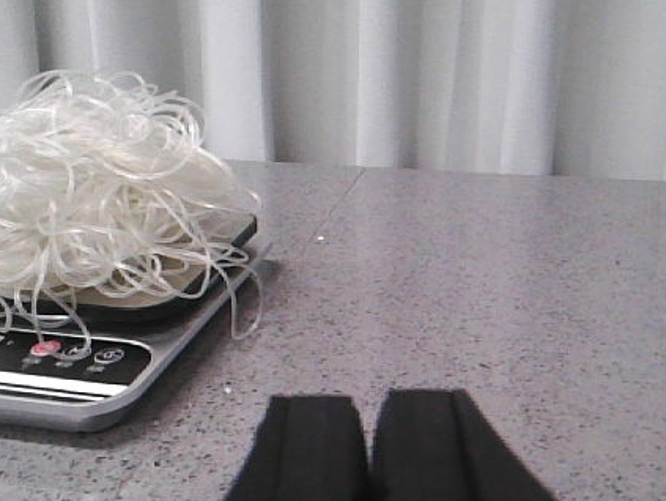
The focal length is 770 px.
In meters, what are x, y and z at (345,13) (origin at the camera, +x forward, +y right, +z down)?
(0.722, 0.012, -0.221)

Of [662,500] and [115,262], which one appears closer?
[662,500]

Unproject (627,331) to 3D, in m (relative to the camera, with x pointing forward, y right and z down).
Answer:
(0.406, 0.155, 0.042)

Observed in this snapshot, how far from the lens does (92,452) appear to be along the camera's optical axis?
30.9 cm

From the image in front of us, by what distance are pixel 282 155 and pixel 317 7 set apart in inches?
5.73

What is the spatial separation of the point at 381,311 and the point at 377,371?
68 millimetres

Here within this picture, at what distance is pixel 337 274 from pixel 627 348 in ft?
0.577

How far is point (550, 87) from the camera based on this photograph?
69.0 centimetres

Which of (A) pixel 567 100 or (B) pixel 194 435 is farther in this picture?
(A) pixel 567 100

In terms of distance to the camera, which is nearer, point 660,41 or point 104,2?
point 660,41

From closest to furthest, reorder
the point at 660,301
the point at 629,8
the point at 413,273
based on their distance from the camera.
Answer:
the point at 660,301, the point at 413,273, the point at 629,8

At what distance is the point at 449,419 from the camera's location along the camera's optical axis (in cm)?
10.0

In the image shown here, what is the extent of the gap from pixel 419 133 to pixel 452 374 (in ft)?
1.363

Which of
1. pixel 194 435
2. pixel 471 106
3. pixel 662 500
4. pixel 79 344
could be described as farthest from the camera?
pixel 471 106

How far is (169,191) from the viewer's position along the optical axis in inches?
15.03

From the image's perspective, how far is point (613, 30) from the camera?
26.34 inches

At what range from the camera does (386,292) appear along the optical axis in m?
0.455

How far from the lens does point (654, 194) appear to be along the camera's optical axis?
0.650 m

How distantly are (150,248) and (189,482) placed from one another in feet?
0.413

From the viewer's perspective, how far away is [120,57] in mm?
756

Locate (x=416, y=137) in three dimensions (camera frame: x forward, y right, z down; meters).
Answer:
(0.744, 0.080, -0.109)

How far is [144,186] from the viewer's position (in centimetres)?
37.5

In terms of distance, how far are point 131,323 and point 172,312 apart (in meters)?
0.019
